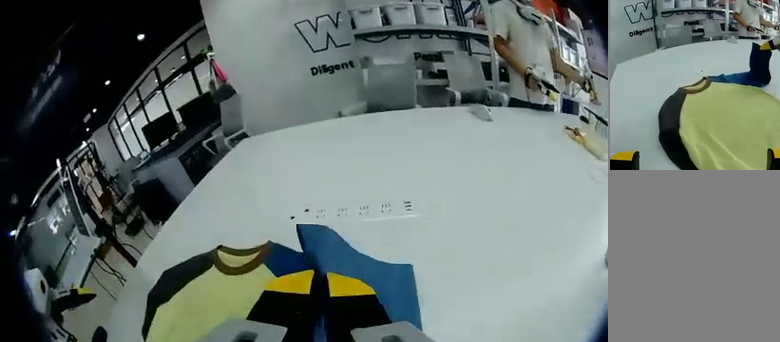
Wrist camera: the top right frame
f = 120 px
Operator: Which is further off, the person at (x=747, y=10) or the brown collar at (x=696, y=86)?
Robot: The person
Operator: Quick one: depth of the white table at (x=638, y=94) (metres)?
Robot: 0.419 m
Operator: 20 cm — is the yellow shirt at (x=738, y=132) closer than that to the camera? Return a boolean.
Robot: False
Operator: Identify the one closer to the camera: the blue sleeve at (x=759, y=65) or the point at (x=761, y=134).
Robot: The point at (x=761, y=134)
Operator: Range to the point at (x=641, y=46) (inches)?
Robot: 88.8 in
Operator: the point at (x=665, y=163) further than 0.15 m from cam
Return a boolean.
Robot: True
